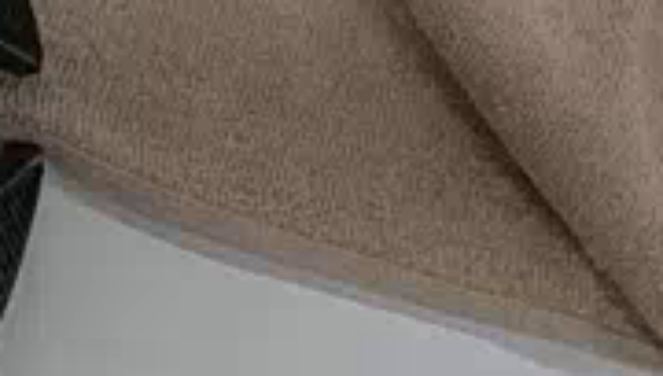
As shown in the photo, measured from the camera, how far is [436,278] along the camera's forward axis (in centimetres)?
23.7

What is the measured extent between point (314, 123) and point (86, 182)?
0.215 feet

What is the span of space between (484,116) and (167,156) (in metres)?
0.098

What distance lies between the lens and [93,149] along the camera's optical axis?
0.655ft

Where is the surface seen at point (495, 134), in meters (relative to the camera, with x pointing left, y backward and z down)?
(-0.051, -0.248, -0.017)

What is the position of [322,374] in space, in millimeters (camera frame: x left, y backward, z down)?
(3, -217, 49)

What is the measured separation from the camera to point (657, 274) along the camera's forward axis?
25.3cm

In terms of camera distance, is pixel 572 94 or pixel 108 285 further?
pixel 572 94

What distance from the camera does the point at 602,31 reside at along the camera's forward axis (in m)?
0.253

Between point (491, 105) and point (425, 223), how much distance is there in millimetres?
41

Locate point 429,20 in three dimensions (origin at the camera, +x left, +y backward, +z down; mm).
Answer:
(-29, -236, -50)

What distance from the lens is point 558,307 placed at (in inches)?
9.91

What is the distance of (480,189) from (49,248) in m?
0.126

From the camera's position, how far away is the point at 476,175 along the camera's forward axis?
0.809 feet

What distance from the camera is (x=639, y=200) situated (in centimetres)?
24.9

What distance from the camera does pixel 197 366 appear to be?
0.670ft

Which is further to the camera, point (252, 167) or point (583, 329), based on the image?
point (583, 329)

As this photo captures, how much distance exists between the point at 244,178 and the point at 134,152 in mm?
30

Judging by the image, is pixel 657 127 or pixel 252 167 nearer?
pixel 252 167

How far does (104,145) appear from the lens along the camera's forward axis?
7.92 inches

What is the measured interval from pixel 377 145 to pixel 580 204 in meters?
0.066
